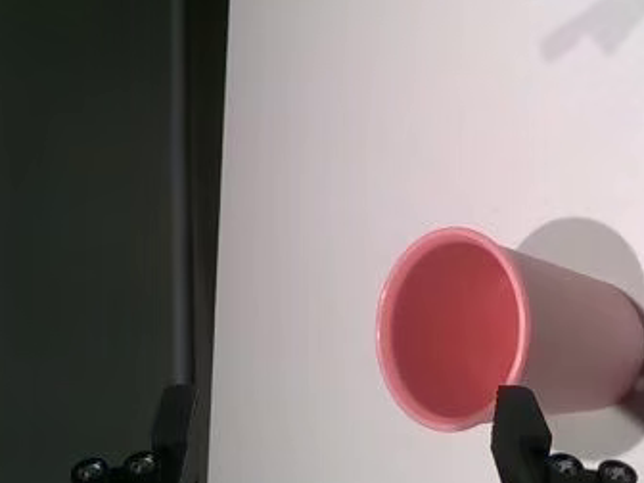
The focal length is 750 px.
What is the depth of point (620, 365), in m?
0.269
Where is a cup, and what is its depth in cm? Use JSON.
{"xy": [478, 315], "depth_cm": 29.7}
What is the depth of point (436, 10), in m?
0.412
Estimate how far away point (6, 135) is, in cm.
100.2
